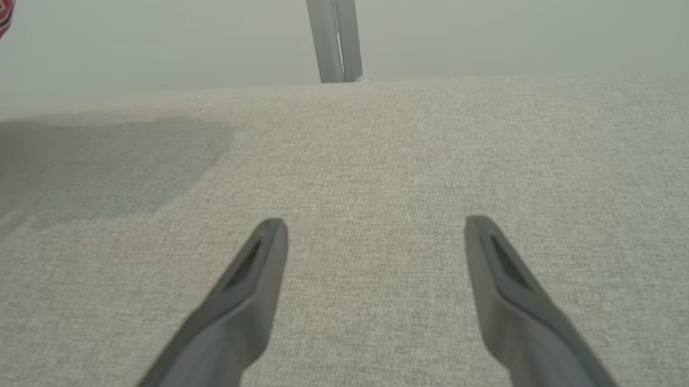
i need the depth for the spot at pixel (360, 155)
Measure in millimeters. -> 292
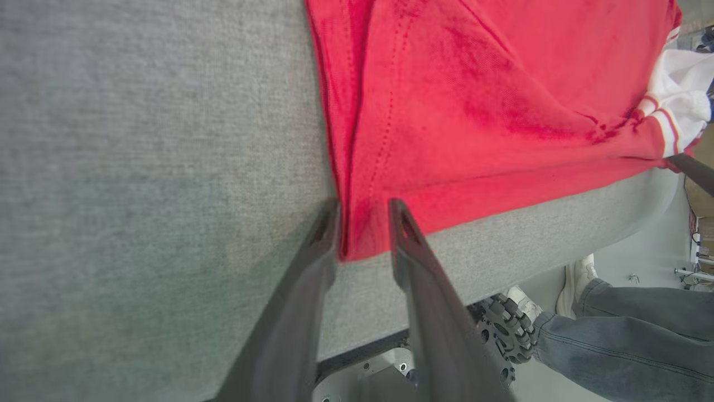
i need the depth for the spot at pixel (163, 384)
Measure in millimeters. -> 89
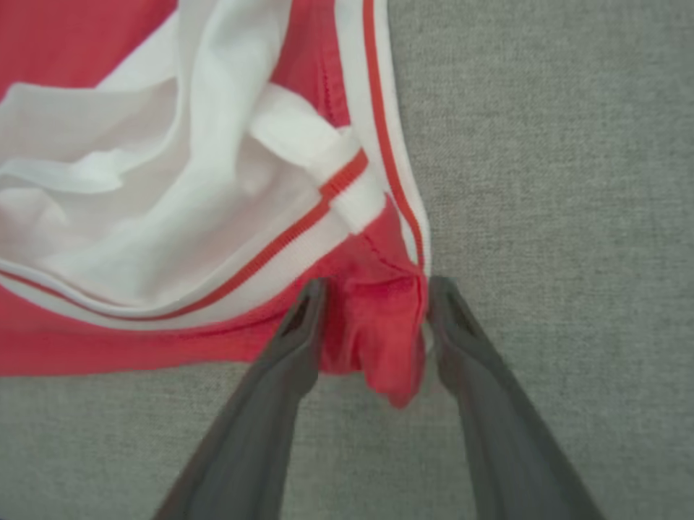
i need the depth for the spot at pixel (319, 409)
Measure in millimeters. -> 107
